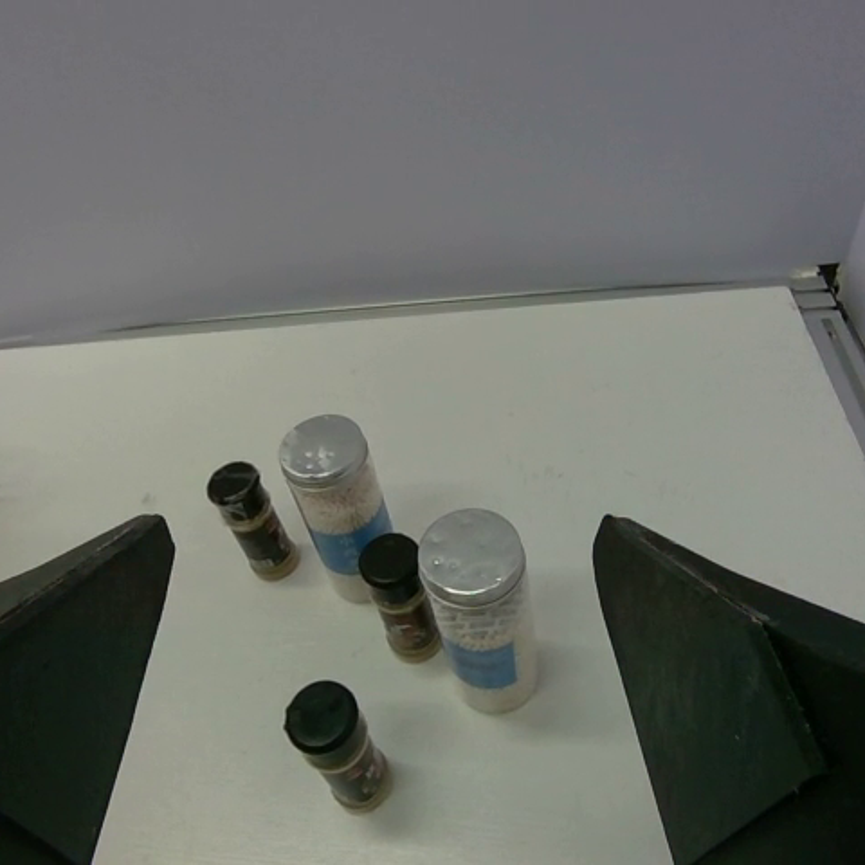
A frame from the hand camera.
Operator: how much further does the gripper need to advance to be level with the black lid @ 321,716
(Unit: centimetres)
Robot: Approx. 5.1 centimetres.
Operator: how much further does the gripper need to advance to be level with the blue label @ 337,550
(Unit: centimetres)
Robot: Approx. 18.1 centimetres.
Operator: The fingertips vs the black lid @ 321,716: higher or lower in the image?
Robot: Higher.
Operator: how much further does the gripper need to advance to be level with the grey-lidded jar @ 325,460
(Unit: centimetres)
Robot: Approx. 20.0 centimetres.
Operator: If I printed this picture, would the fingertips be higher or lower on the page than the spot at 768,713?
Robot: Higher.
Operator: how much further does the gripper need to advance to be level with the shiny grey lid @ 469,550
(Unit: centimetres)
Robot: Approx. 12.0 centimetres.
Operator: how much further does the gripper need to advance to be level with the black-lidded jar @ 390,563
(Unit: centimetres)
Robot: Approx. 14.5 centimetres.
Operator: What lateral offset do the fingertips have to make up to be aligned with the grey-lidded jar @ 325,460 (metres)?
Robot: Left by 0.035 metres.
